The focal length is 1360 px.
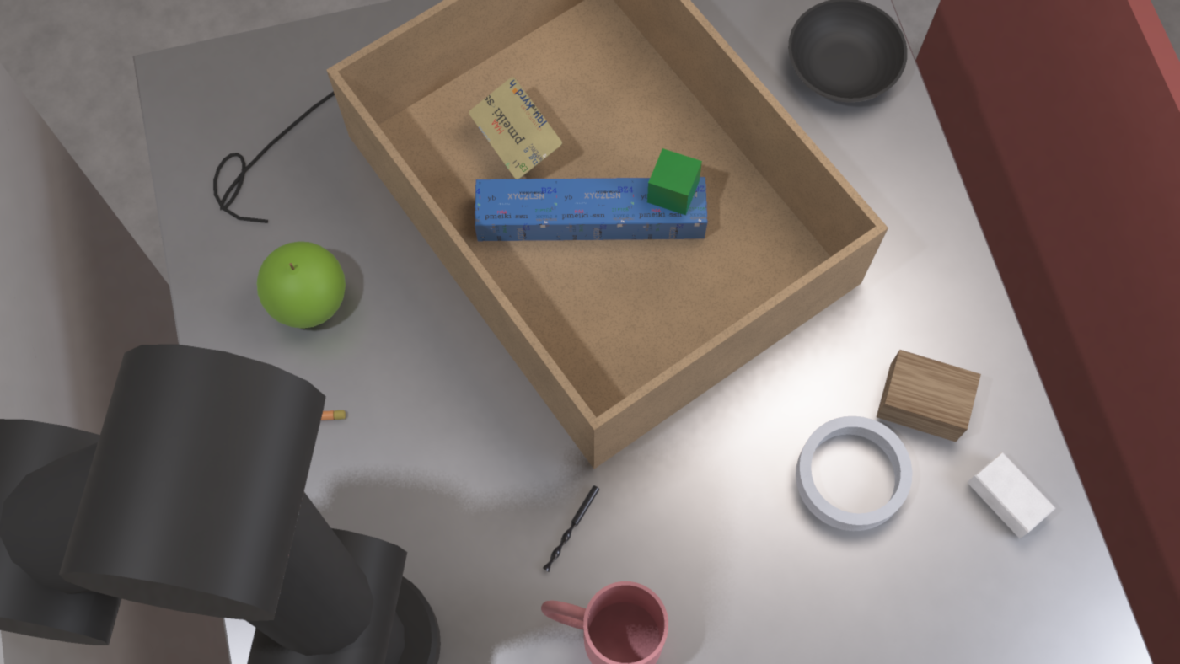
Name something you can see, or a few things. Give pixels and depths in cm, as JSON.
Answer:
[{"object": "box", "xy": [581, 211], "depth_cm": 122.0}, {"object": "mug", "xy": [617, 623], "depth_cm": 112.6}]

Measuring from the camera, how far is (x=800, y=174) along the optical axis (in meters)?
1.20

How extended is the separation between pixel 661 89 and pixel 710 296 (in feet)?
0.72

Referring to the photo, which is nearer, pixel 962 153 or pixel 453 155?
pixel 453 155

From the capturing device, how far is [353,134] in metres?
1.26

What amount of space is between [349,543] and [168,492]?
37.3 centimetres

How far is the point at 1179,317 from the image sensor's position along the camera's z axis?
1.27 metres

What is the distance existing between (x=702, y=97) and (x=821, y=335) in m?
0.26

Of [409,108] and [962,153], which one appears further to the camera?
[962,153]

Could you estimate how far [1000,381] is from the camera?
3.951 feet

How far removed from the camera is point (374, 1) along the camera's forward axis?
243.8cm

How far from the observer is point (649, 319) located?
122.2 cm

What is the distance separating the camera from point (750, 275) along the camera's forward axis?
4.058 ft

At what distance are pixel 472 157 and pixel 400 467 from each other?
12.01 inches

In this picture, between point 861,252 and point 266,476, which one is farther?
point 861,252

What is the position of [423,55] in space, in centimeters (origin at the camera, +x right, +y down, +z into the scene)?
(-15.2, -25.3, 124.1)

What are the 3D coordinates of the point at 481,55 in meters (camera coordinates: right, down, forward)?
(-0.104, -0.266, 1.304)

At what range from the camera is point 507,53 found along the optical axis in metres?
1.32
